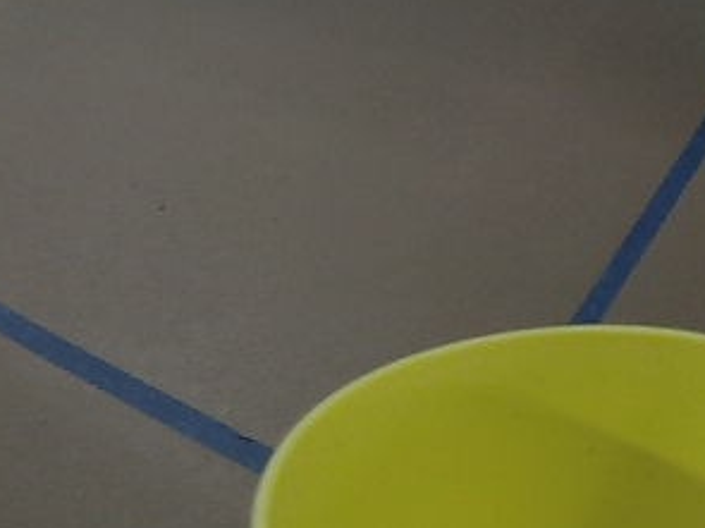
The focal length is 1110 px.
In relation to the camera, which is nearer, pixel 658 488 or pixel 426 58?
pixel 658 488

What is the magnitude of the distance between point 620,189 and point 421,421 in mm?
313

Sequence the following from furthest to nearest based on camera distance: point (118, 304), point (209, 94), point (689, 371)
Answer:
point (209, 94) > point (118, 304) > point (689, 371)

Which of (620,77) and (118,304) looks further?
(620,77)

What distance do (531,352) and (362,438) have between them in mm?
27

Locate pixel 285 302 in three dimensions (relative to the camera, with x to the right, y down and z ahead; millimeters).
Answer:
(-26, 15, 445)

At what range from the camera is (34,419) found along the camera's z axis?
0.430 metres

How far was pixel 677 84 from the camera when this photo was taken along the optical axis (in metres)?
0.487

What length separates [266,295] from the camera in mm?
449

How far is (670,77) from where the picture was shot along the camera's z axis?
1.607ft

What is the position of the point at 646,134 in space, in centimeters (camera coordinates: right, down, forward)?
(12.7, -5.6, 47.0)

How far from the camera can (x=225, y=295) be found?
0.452 metres

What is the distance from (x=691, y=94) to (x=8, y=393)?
30.7cm

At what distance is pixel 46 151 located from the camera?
52.0cm

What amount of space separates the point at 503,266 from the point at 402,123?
9.6cm

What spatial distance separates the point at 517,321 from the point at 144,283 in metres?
0.151

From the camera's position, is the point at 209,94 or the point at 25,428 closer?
the point at 25,428

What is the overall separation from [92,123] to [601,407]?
0.408 metres

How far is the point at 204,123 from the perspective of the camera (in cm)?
51.8

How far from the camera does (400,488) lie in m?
0.160

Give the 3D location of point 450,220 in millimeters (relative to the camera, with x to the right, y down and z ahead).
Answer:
(40, -18, 458)

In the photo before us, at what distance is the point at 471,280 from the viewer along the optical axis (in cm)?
43.6

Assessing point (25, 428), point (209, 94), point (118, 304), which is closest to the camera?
point (25, 428)
